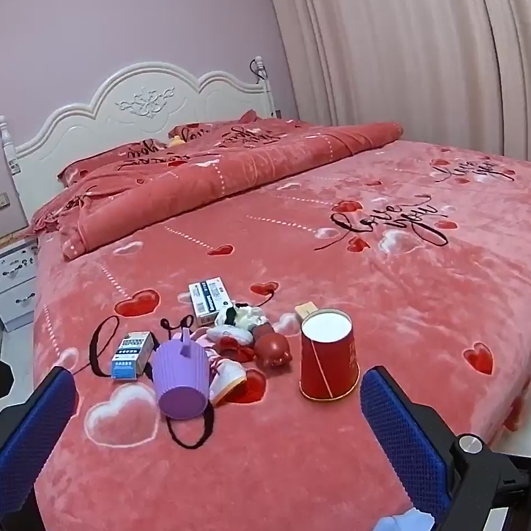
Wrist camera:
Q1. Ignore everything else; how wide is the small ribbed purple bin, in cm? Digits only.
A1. 6.2

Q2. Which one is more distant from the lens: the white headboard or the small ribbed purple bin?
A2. white headboard

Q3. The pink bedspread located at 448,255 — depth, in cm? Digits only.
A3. 52.8

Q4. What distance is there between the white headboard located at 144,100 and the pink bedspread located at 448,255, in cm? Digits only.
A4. 204.9

